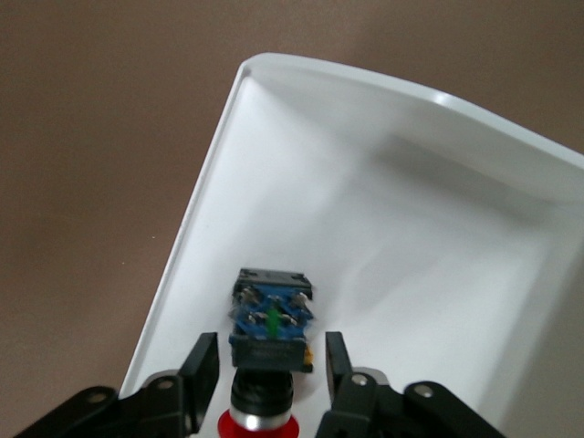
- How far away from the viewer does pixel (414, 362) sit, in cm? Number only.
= 19.6
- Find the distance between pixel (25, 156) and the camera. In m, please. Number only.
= 0.291
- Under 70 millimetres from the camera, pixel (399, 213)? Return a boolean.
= false
